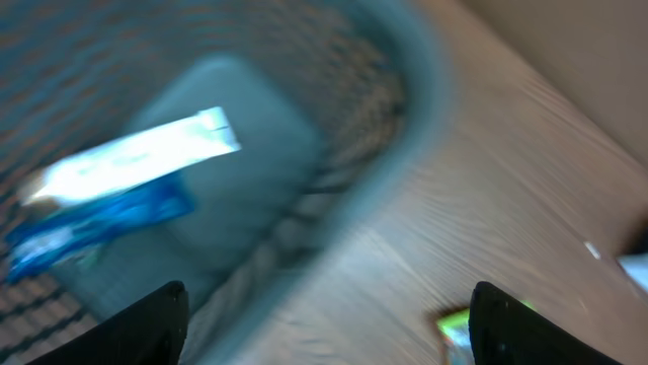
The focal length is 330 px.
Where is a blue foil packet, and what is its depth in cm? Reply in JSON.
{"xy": [46, 241], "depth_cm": 35.7}
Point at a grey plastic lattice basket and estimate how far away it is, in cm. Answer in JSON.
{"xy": [318, 70], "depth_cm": 32.0}
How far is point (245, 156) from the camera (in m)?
0.436
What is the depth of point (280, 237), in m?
0.426
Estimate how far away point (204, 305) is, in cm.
40.9
